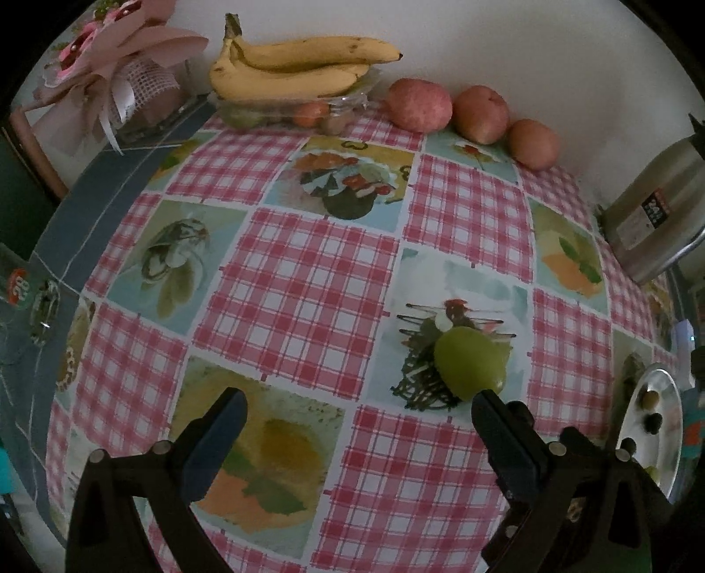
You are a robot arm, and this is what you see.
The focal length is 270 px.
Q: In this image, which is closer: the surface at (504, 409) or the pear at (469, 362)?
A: surface at (504, 409)
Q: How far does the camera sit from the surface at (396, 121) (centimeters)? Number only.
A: 25.1
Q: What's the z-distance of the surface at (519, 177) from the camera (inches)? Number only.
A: 9.7
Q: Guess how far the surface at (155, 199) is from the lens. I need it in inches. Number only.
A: 8.2
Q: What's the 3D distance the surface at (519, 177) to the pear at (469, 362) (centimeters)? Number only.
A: 24.7
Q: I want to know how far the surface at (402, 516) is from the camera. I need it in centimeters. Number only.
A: 13.4
